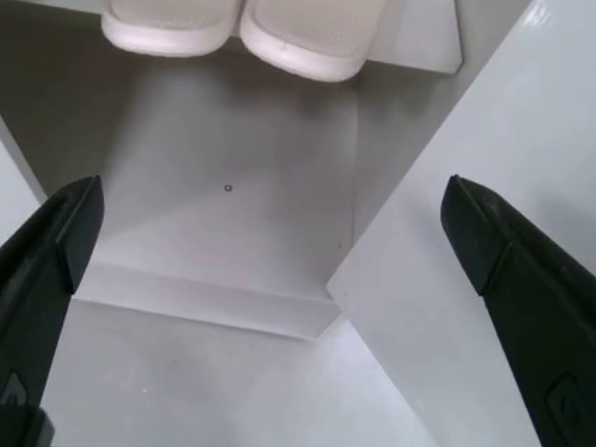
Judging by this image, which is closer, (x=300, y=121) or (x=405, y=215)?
(x=405, y=215)

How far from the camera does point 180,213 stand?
496mm

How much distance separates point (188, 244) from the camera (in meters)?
0.481

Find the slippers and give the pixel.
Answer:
[234,13]

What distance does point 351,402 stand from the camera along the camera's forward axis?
1.952ft

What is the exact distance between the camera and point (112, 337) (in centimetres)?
57.9

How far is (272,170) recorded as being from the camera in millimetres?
533

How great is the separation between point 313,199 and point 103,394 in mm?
357

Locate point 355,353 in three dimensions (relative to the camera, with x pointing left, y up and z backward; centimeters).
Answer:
(-7.4, -17.2, -62.2)

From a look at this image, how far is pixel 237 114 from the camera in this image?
55.5 centimetres

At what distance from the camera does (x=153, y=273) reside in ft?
1.529

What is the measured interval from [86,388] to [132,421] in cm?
7.3

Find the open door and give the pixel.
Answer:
(557, 145)

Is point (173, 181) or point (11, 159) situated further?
point (173, 181)

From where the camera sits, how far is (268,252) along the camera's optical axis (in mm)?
485

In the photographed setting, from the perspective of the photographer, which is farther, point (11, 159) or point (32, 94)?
point (32, 94)

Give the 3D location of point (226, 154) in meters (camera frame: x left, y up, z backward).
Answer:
(0.085, 0.081, -0.536)

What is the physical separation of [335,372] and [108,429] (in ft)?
0.958

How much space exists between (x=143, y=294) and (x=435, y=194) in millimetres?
320
